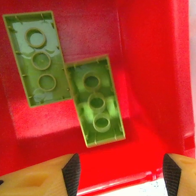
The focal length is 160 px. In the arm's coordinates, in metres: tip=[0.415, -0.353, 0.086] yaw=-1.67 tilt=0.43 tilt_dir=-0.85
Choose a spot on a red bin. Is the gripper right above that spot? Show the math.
Red bin: pixel (151, 84)
Spot straight below the gripper: (108, 140)
Error right in the picture ≈ 0.024 m
Error up in the picture ≈ 0.043 m
Picture right, in the arm's axes = (cos(yaw), sin(yaw)) = (cos(-1.67), sin(-1.67)) = (-0.099, -0.995)
Picture up, in the arm's axes = (-sin(yaw), cos(yaw)) = (0.995, -0.099)
Move = error right · picture right + error up · picture up = 0.024 · (-0.099, -0.995) + 0.043 · (0.995, -0.099) = (0.040, -0.028) m
Goal = tip + move = (0.415, -0.353) + (0.040, -0.028) = (0.455, -0.381) m
Distance to move = √(0.040² + (-0.028)²) = 0.049 m
Lined up (within 0.02 m)? 0.049 ≥ 0.02, so no
